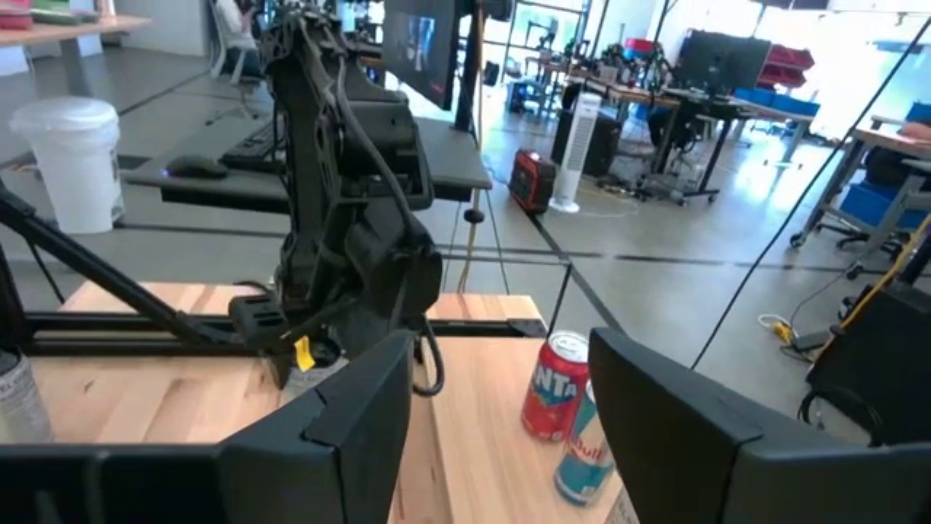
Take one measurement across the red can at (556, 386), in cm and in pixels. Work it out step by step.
True span ≈ 12.6 cm
Edge pixels: (542, 437), (573, 332)
Span in pixels = √((573 - 542)² + (437 - 332)²) = 109 px
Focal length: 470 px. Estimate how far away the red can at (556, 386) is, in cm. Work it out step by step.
Depth = focal length × true span / span in pixels = 470 × 12.6 / 109 = 54.3 cm
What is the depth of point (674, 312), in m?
2.70
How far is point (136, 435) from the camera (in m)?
0.52
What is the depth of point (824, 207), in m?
3.73
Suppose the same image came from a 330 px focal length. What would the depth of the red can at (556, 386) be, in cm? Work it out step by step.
Depth = focal length × true span / span in pixels = 330 × 12.6 / 109 = 38.1 cm
